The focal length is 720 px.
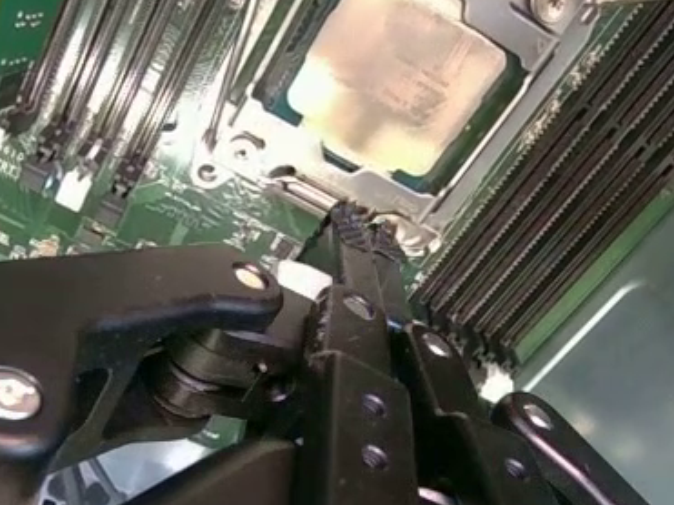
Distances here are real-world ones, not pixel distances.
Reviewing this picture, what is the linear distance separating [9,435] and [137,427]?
0.124 ft

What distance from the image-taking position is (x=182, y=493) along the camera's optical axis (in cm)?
7.1

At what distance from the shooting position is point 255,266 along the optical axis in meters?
0.119

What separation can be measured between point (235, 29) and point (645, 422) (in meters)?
0.142

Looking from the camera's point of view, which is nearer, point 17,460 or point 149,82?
point 17,460

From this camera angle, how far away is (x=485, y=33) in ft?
0.578

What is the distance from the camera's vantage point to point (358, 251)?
0.149 meters

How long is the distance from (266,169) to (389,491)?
0.128 meters

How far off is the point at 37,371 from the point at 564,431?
0.277ft

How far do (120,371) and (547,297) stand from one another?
157 millimetres

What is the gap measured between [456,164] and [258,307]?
0.321 ft

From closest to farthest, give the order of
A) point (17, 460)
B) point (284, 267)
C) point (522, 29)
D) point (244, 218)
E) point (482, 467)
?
point (17, 460) < point (482, 467) < point (284, 267) < point (522, 29) < point (244, 218)

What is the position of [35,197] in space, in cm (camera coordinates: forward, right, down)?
(20.1, -8.5, -1.6)

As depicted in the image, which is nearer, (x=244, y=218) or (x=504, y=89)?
(x=504, y=89)

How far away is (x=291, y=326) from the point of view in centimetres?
12.0

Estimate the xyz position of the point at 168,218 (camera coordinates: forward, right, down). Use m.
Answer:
(0.206, -0.048, -0.010)

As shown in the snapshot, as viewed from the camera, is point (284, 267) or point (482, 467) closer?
point (482, 467)

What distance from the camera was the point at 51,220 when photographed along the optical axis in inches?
8.05

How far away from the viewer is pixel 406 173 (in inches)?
7.62

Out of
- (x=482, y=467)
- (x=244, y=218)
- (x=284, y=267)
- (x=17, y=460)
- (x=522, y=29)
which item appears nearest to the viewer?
(x=17, y=460)

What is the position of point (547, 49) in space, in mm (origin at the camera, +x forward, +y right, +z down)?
(180, 51, -49)

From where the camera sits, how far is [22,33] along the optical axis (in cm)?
15.9

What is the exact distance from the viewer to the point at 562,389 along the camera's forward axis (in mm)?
219
